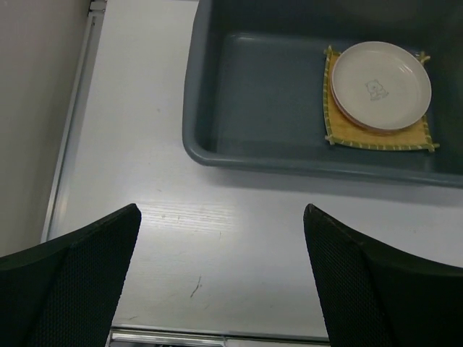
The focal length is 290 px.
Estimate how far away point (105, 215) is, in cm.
54.0
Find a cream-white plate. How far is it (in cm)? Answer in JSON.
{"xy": [380, 82], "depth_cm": 57.8}
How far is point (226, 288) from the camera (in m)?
0.512
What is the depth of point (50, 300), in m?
0.076
